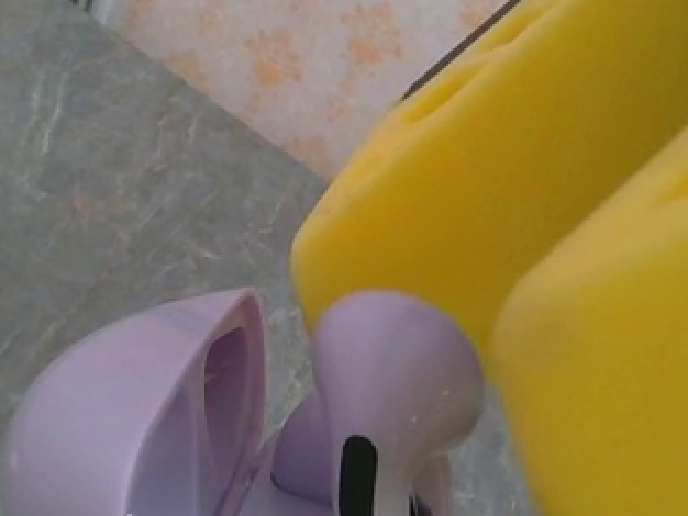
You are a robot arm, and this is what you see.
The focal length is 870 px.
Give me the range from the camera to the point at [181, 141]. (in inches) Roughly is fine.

24 inches

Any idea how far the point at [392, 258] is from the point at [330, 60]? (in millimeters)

630 millimeters

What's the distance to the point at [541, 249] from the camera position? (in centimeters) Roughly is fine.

9 centimeters

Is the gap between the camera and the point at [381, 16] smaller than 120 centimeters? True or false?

True

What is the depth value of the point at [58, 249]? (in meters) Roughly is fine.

0.46 meters

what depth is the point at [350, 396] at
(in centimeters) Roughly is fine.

7 centimeters

